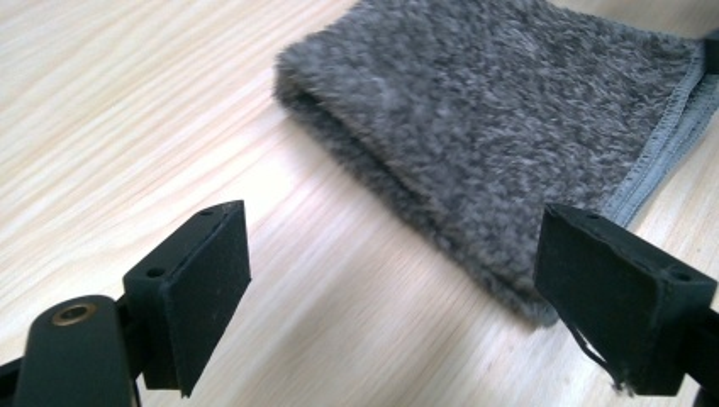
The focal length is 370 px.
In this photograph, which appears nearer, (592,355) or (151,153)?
(592,355)

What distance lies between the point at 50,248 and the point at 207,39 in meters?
0.120

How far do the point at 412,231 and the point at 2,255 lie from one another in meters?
0.153

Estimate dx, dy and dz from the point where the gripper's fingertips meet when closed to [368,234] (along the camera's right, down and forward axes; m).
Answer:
(-0.006, 0.004, 0.028)

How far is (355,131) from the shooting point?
0.461ft

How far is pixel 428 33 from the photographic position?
0.150 m

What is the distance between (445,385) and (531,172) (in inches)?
3.18

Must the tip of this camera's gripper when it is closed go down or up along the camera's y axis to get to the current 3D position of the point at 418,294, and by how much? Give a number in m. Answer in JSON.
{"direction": "down", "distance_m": 0.025}

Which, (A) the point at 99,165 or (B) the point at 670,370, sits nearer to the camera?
(B) the point at 670,370

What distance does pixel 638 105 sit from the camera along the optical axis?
148 mm

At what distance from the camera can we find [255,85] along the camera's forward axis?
0.574ft

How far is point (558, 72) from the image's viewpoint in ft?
0.509

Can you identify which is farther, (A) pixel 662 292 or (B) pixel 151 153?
(B) pixel 151 153

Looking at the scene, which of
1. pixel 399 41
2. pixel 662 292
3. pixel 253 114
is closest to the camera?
pixel 662 292

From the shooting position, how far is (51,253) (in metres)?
0.136

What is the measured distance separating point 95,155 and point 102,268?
0.053 meters

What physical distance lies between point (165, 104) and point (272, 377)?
12.9 centimetres

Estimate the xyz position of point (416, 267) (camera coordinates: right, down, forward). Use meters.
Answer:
(0.021, 0.023, 0.136)

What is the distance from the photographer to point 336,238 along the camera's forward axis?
14.1cm

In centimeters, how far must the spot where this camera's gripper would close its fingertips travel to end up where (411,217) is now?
2.9

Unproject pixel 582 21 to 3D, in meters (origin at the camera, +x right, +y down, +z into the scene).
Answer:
(0.101, -0.083, 0.165)

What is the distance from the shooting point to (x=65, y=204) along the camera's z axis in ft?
0.475

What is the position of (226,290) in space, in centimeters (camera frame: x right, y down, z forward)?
(-3.1, 2.0, 8.6)

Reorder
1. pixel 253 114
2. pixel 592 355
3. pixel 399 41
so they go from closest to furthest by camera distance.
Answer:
pixel 592 355 < pixel 399 41 < pixel 253 114

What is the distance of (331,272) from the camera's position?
13.5 cm

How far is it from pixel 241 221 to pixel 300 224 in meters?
0.049

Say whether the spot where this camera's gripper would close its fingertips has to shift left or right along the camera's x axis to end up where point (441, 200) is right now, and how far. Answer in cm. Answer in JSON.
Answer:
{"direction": "right", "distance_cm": 1.9}
